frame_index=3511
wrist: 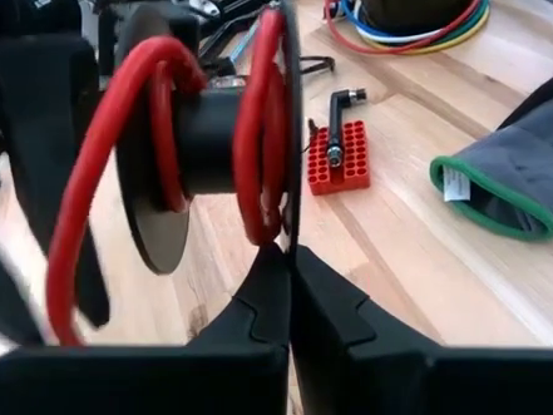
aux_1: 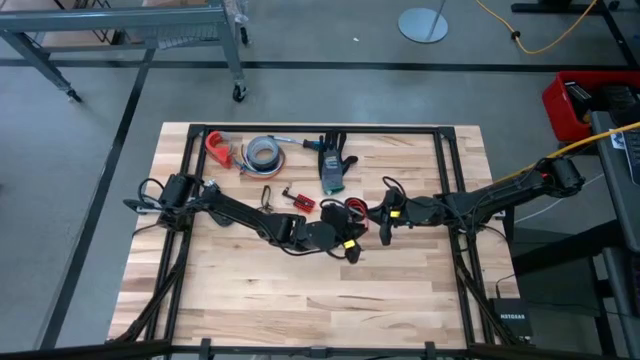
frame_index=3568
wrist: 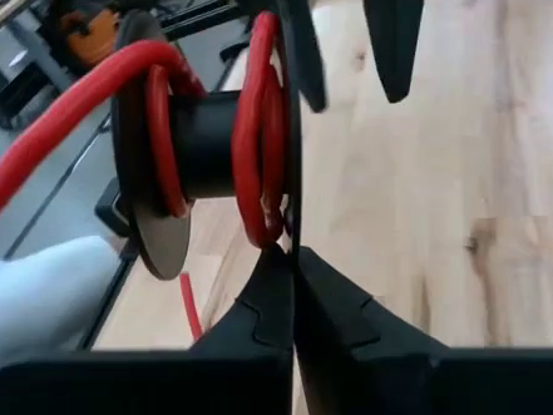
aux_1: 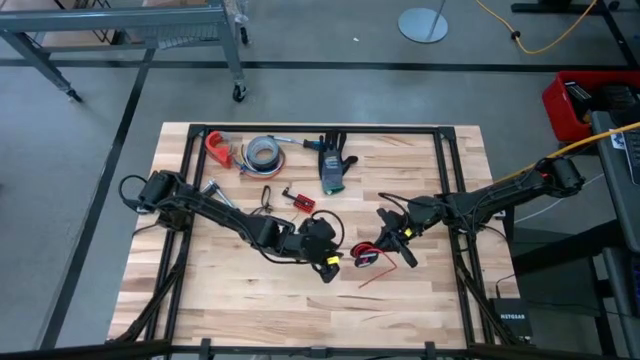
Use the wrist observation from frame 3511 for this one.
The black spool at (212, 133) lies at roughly 0.093 m from the camera.
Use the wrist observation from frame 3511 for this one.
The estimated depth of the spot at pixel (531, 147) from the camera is 0.271 m.
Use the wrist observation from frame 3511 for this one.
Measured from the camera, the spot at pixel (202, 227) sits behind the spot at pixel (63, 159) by 0.228 m.
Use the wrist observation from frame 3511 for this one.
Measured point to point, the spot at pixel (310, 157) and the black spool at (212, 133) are 0.241 m apart.
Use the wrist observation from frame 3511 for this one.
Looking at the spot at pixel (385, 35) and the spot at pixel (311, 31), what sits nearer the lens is the spot at pixel (385, 35).
